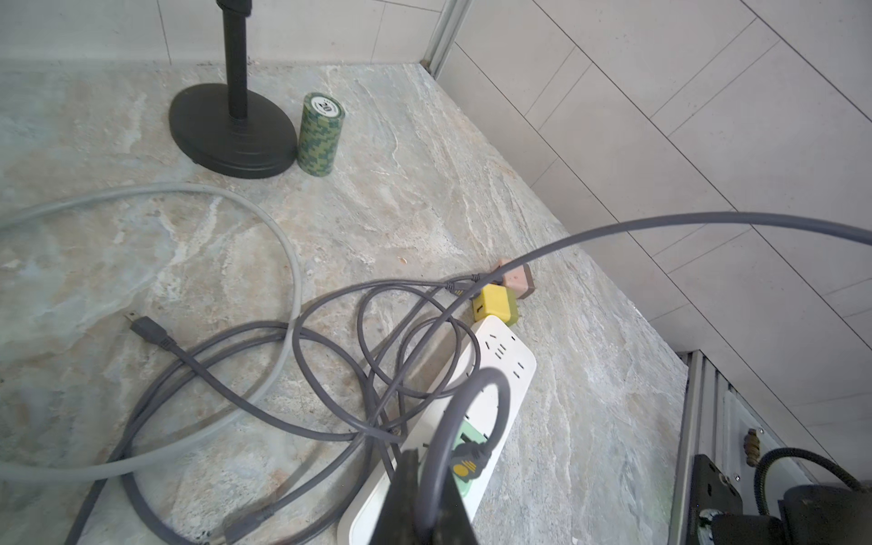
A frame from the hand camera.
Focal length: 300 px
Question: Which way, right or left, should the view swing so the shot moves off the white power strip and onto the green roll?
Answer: Left

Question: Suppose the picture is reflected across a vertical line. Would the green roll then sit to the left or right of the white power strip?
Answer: Right

